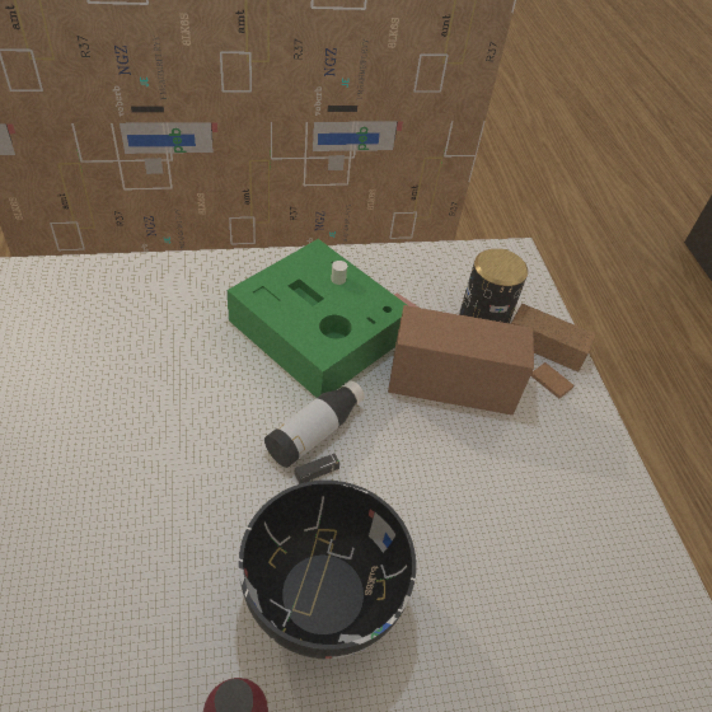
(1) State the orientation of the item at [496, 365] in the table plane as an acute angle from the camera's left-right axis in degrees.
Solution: Approximately 9°.
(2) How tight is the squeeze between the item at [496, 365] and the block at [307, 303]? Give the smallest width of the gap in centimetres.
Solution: Approximately 0.8 cm.
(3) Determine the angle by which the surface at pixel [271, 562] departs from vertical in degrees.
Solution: Approximately 39°.
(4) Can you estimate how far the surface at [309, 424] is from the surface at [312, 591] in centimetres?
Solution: Approximately 19.1 cm.
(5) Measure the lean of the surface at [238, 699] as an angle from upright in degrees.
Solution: Approximately 90°.
